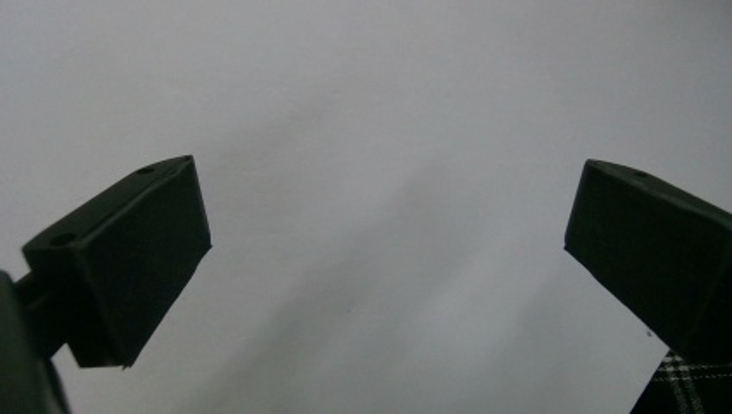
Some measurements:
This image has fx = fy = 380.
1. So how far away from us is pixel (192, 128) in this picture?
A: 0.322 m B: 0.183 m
B
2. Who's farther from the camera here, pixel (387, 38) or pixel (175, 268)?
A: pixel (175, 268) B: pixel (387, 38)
B
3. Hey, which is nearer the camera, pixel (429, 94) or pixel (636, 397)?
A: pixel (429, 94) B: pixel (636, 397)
B
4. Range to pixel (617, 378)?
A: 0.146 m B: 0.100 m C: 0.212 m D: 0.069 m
A
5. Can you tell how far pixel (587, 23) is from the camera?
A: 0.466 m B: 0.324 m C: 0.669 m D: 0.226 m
D
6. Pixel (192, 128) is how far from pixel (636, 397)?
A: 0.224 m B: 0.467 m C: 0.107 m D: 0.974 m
A
